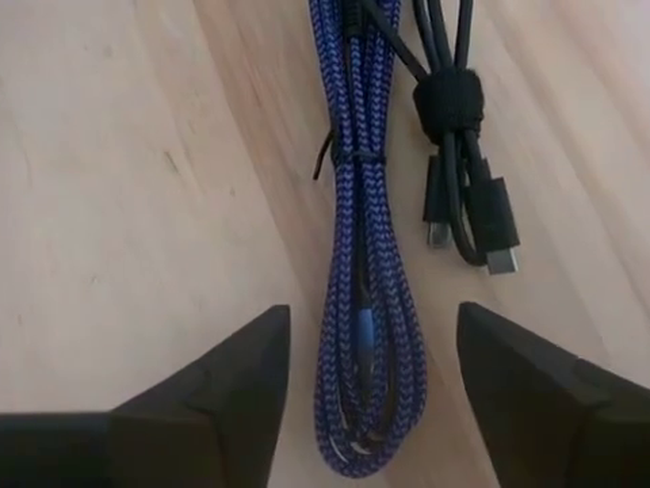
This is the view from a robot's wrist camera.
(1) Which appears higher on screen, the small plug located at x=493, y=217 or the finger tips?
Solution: The small plug located at x=493, y=217.
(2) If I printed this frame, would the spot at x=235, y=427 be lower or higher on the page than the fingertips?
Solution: Lower.
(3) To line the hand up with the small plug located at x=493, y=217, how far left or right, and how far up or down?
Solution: Right 3.2cm, then up 2.2cm.
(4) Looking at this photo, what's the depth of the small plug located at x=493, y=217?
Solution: Roughly 11.8cm.
